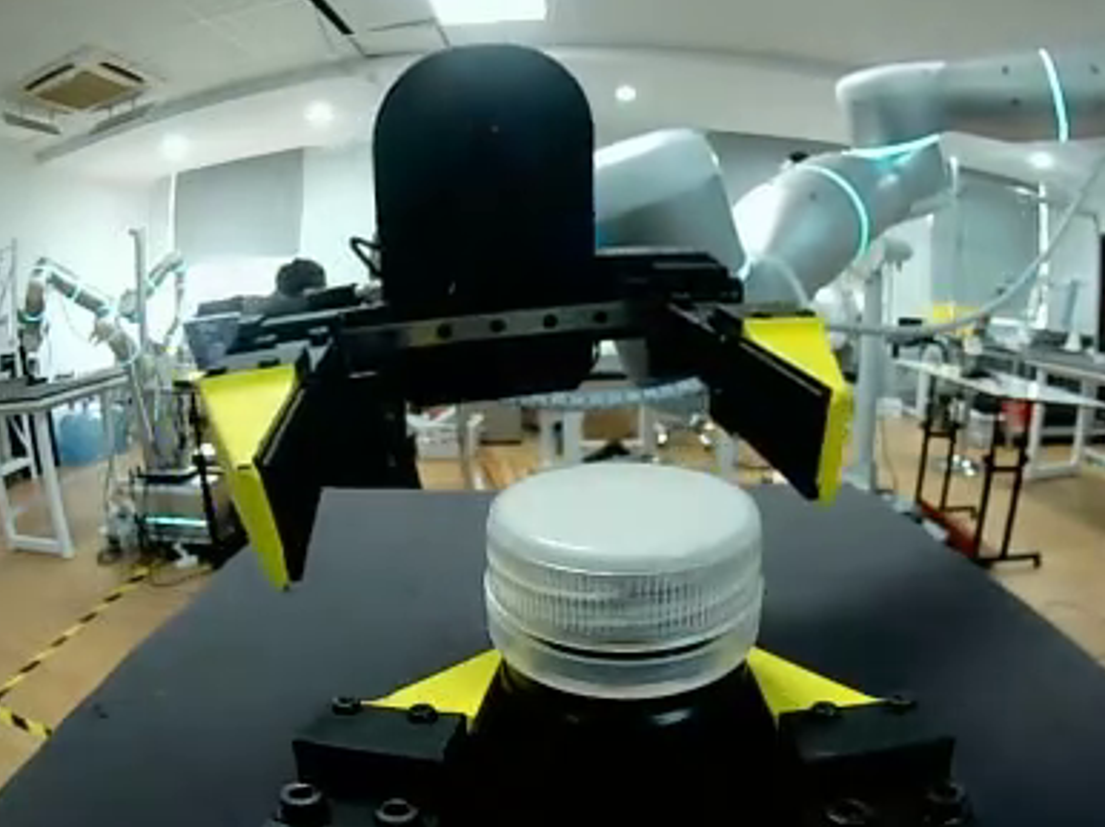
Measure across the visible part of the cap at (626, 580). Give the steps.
Physical size ≈ 4.1 cm
Endpoints: (485, 580), (760, 580)
Size in the image = 760 - 485 = 275 px
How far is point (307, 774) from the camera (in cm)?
6.6
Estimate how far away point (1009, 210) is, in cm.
411.9
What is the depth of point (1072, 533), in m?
2.45
